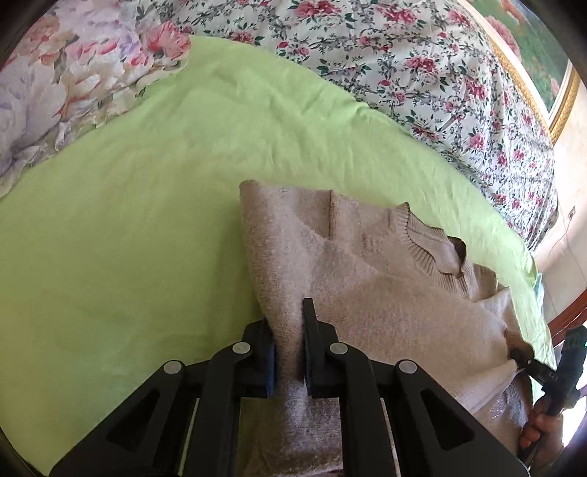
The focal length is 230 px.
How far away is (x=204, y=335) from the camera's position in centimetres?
10.6

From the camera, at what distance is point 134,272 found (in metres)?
0.109

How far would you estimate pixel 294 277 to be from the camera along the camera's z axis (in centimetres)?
12.1

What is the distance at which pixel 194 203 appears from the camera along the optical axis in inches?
6.05

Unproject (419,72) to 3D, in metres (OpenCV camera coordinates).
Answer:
(0.197, -0.263, 0.222)

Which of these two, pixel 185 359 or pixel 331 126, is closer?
pixel 185 359

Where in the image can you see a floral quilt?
[404, 66]

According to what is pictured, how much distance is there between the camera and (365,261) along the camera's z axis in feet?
0.554

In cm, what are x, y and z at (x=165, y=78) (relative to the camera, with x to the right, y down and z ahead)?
(-15.2, -20.8, 19.0)

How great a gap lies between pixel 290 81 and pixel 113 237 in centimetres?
26.9

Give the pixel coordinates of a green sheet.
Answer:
(128, 220)

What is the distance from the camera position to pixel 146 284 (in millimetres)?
108

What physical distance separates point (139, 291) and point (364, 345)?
0.133 m

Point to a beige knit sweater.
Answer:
[367, 279]

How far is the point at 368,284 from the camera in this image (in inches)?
5.99

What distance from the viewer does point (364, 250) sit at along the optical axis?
176 millimetres

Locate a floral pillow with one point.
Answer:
[55, 92]

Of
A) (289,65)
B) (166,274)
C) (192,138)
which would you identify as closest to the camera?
(166,274)

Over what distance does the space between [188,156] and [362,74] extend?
275 millimetres

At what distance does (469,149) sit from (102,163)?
52.0 cm
